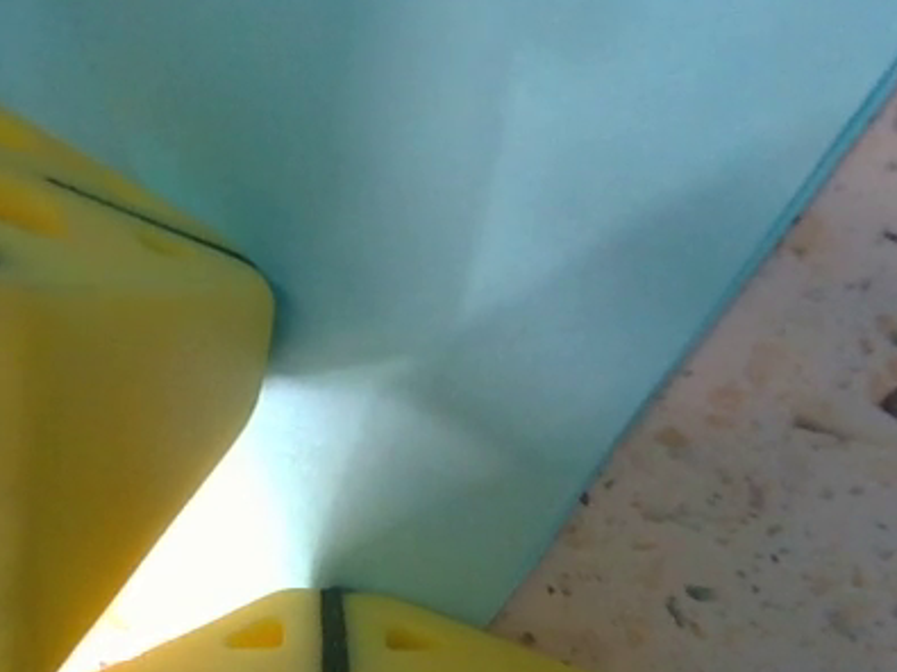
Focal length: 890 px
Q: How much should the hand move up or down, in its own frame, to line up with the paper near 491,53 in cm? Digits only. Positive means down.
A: -6.0
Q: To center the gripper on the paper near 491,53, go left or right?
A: right
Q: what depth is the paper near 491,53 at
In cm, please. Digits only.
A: 6.7
